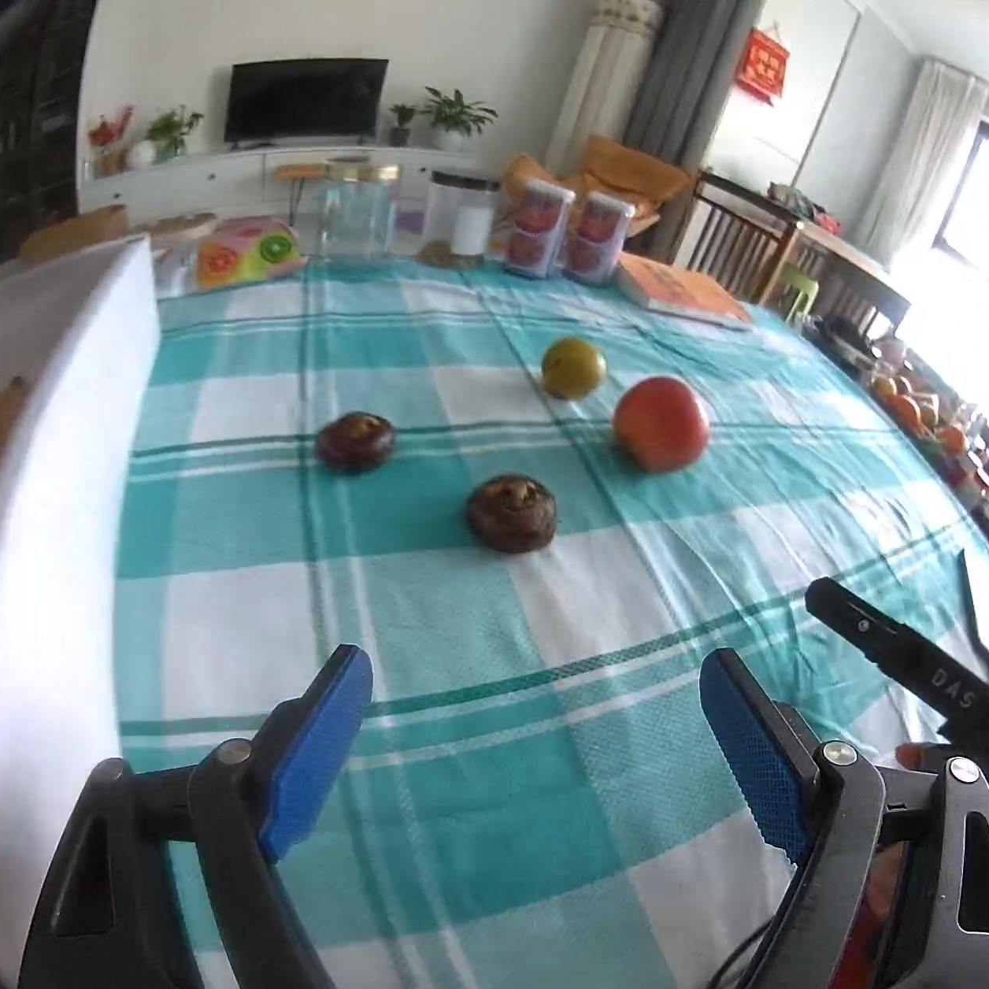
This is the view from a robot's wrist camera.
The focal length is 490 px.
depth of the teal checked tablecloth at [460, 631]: 222 mm
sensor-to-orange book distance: 602 mm
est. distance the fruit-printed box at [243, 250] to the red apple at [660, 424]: 442 mm
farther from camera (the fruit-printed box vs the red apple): the fruit-printed box
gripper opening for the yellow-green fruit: 51 mm
